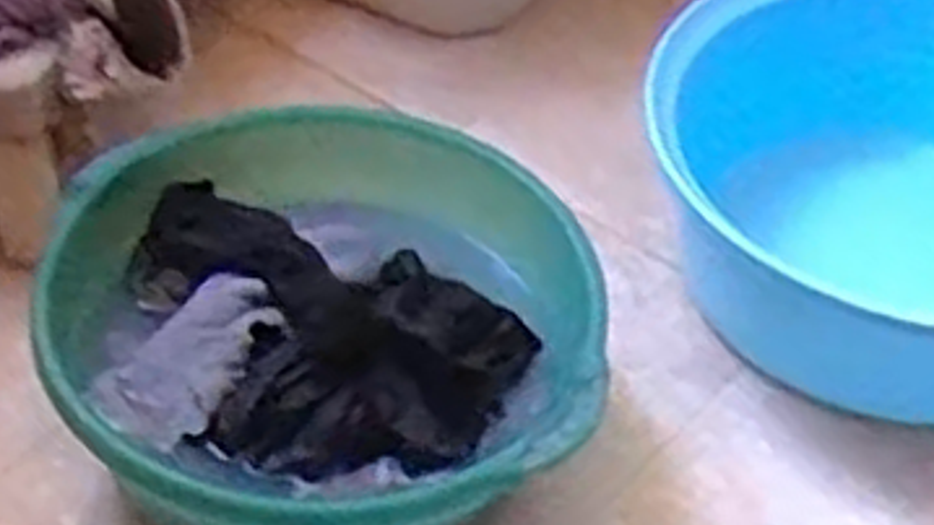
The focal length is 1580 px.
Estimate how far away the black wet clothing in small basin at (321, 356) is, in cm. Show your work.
Endpoints: (129, 266), (512, 395)
Real span ≈ 24.2 cm
Span in the image = √((512 − 129)² + (395 − 266)²) = 404 px
Distance from the camera = focal length × real span ÷ span in the image = 1580 × 24.2 ÷ 404 = 94.6 cm
